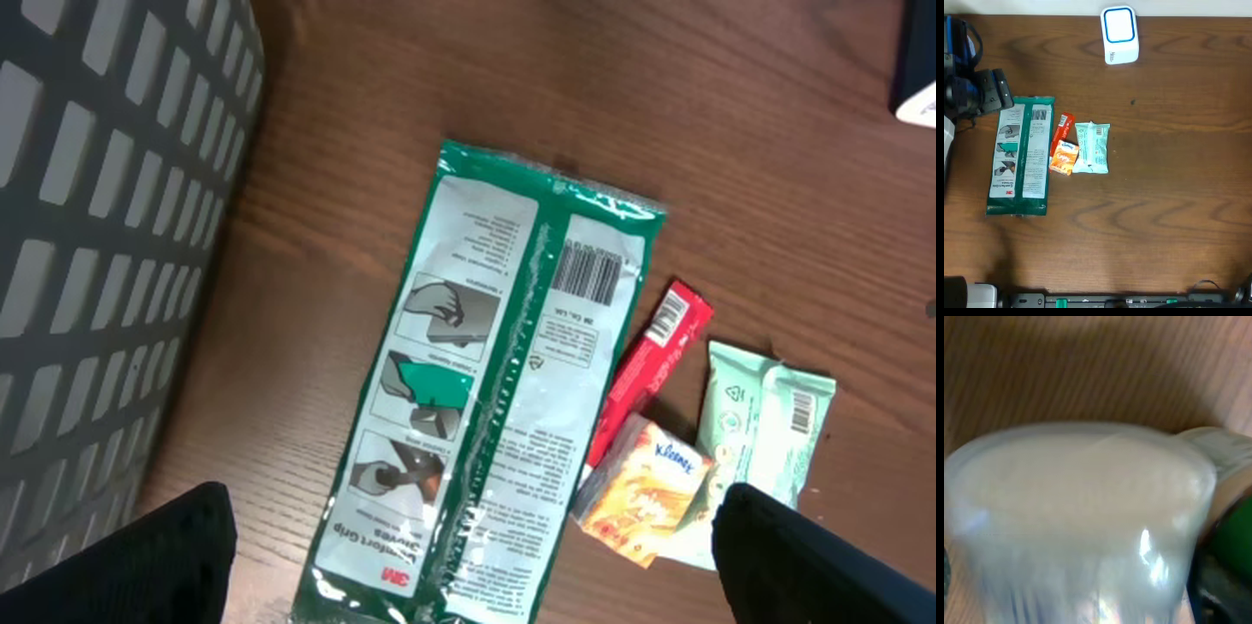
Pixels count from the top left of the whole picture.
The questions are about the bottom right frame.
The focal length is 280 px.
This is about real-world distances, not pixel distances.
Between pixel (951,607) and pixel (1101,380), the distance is 0.151 metres.
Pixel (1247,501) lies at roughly 0.094 metres from the camera.
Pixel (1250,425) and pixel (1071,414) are 0.096 metres apart.
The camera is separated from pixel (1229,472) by 0.107 metres.
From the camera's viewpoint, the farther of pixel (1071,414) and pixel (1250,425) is pixel (1250,425).
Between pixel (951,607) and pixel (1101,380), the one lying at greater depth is pixel (951,607).
